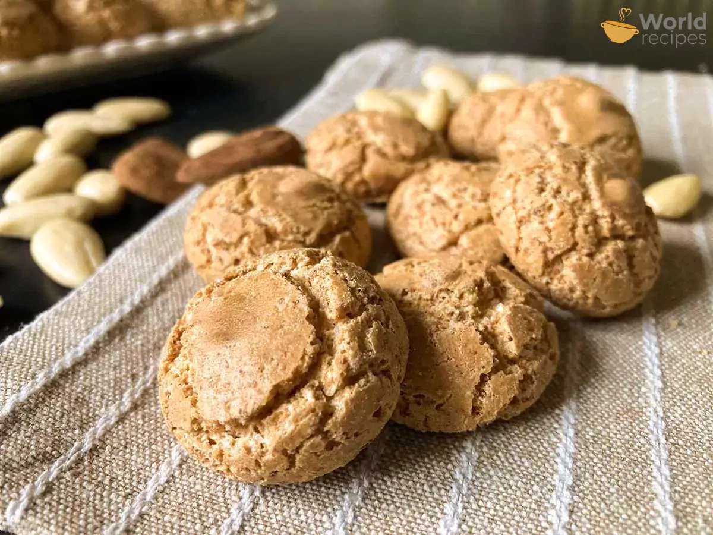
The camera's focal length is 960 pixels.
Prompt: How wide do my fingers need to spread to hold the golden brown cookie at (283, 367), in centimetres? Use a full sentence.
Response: To grasp the golden brown cookie at (283, 367), the gripper must open about 3.9 cm.

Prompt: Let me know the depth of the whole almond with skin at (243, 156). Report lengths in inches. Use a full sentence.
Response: Looking through the camera, the whole almond with skin at (243, 156) is about 7.9 in away.

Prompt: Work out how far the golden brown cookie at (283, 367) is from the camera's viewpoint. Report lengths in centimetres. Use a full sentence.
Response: The depth of the golden brown cookie at (283, 367) is 14.5 cm.

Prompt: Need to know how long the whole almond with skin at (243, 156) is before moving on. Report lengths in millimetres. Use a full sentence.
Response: At its longest, the whole almond with skin at (243, 156) measures roughly 26 mm.

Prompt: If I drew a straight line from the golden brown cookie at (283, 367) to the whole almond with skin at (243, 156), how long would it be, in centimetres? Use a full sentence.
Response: The golden brown cookie at (283, 367) and the whole almond with skin at (243, 156) are 6.8 cm apart.

